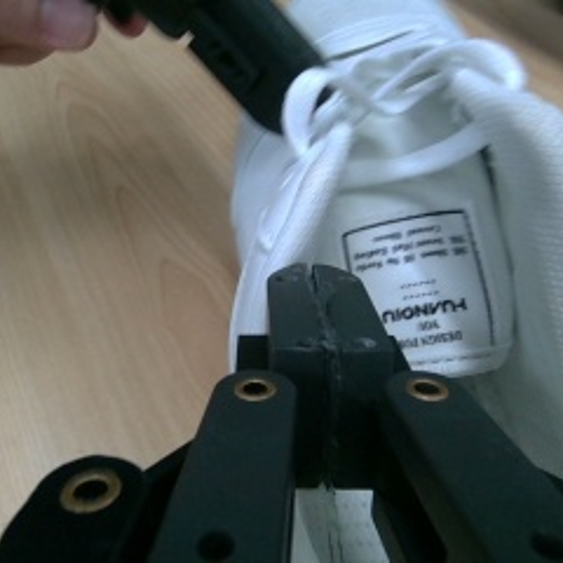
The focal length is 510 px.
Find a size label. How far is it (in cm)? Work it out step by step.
Location: (414, 254)
Edges: (403, 219), (438, 360)
Apparent span = sqrt((438 - 403)^2 + (360 - 219)^2) = 145 px
Real span: about 3.6 cm
Depth = focal length * real span / apparent span = 510 * 3.6 / 145 = 12.7 cm
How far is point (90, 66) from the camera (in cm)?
33.0
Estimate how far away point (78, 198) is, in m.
0.267
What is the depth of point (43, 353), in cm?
22.1
